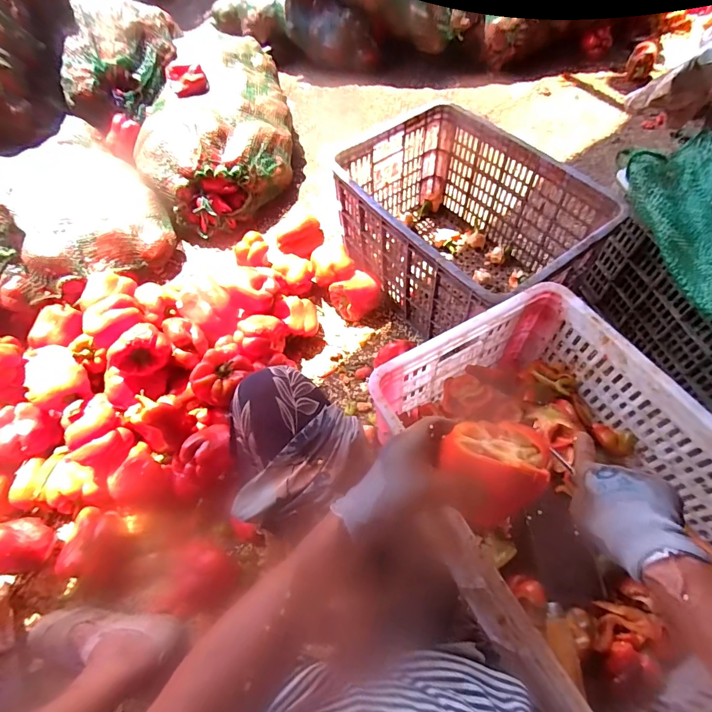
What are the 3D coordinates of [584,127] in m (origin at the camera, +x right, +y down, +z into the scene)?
(0.756, -0.754, 1.329)

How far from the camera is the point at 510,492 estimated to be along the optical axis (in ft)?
1.185

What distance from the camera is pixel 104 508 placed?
2.577 ft

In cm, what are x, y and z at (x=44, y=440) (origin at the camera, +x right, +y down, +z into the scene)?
(-64.3, 17.5, 82.5)

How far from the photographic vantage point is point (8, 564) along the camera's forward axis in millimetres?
691

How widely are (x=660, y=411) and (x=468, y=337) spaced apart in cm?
28.1

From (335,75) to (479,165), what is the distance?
1.028m

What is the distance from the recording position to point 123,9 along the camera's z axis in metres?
1.197

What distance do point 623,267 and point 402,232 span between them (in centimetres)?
48.7

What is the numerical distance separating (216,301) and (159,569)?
536 mm

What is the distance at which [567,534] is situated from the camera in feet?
1.817

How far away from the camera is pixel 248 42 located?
1356 mm

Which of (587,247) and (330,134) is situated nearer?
(587,247)

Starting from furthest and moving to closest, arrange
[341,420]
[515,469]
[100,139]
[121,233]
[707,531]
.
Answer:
[100,139]
[121,233]
[707,531]
[341,420]
[515,469]

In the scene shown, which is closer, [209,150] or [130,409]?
[130,409]

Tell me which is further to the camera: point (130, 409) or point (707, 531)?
point (130, 409)

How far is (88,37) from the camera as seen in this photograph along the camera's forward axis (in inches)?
46.51

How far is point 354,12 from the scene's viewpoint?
1.483 m

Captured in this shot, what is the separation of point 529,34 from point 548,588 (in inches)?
74.11

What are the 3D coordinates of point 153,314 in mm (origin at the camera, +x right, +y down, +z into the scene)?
(-441, -89, 869)

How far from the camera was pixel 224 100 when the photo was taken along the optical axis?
116.6 centimetres

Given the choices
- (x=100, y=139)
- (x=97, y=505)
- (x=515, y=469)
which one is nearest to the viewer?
(x=515, y=469)

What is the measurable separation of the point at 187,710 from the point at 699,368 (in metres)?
0.906
